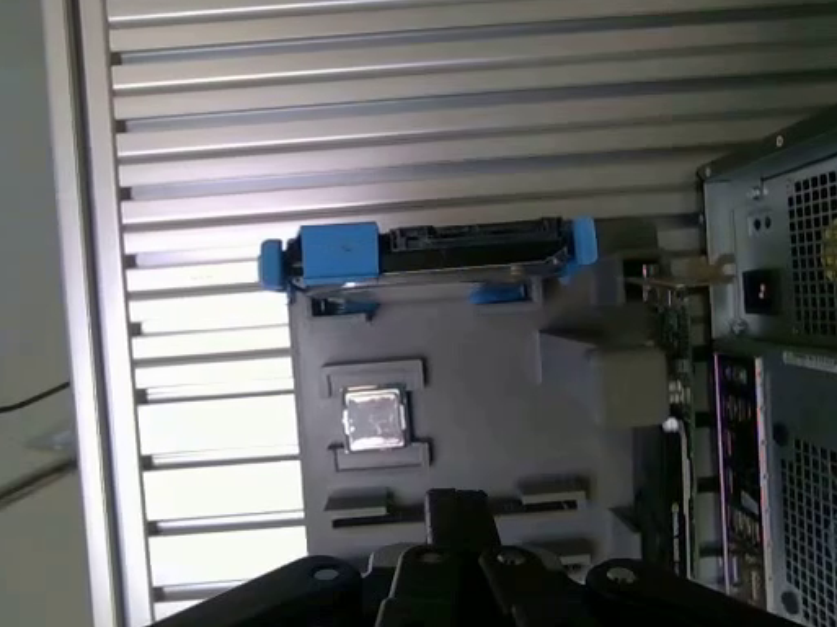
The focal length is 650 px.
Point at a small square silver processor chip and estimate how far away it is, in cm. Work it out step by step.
Pixel: (372, 410)
Endpoints: (343, 419), (407, 419)
Span in pixels = 407 - 343 = 64 px
Actual span ~ 3.5 cm
Depth = focal length * actual span / span in pixels = 650 * 3.5 / 64 = 35.5 cm
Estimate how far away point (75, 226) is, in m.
0.374
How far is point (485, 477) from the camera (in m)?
0.372
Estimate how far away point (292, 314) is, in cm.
37.2
